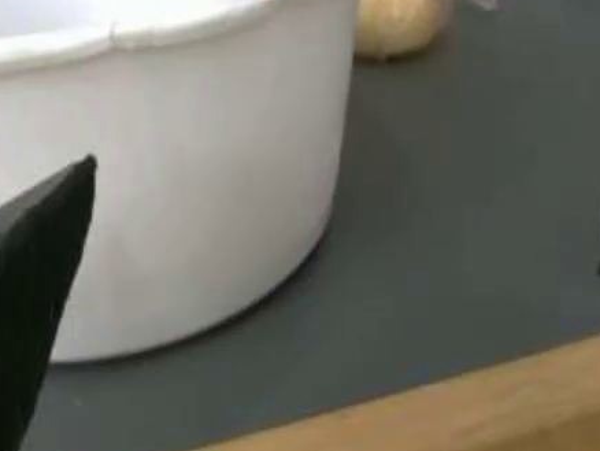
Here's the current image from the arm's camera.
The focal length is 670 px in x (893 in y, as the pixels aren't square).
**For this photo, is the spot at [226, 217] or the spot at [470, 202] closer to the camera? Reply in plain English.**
Going with the spot at [226, 217].

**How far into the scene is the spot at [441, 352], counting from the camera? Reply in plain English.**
I'd say 23.0 cm.

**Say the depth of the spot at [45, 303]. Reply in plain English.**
Depth: 10.8 cm.

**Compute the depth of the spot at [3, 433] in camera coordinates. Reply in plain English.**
9.6 cm, roughly.

